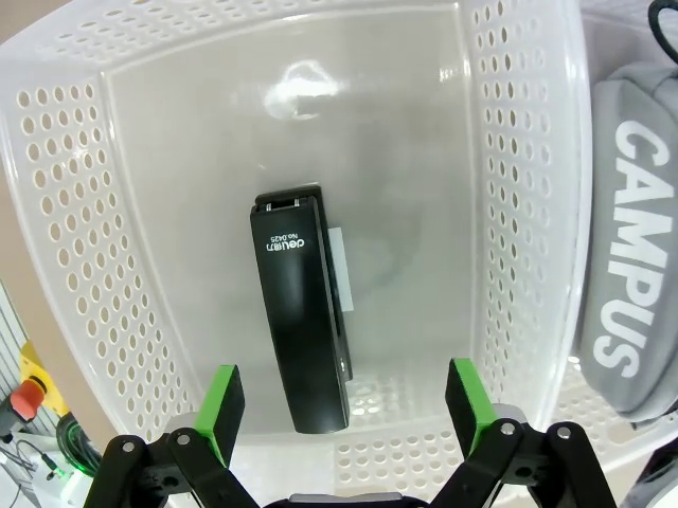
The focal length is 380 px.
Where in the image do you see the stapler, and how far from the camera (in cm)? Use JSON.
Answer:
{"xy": [300, 310], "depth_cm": 16.5}

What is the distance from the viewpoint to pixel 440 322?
22.0 centimetres

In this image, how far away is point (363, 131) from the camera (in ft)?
0.58

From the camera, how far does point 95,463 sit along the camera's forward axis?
0.44m

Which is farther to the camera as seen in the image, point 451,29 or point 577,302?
point 451,29

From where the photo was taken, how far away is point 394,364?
0.23 metres

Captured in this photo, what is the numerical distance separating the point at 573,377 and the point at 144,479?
277 millimetres

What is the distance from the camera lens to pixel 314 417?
179 millimetres

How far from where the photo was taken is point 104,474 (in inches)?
2.84

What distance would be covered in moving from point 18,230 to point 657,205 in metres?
0.38

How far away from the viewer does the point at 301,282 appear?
0.528 feet

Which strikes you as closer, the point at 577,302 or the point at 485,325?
the point at 577,302

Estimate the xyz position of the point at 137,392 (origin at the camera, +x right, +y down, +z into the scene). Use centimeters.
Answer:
(-10.8, 7.0, 17.6)

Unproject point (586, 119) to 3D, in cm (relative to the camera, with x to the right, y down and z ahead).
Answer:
(8.2, -4.7, 10.4)

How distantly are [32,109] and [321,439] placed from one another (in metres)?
0.26

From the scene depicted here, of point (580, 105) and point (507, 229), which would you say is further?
point (507, 229)

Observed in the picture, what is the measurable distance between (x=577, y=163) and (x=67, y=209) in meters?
0.20

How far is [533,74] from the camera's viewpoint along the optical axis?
11.9 cm
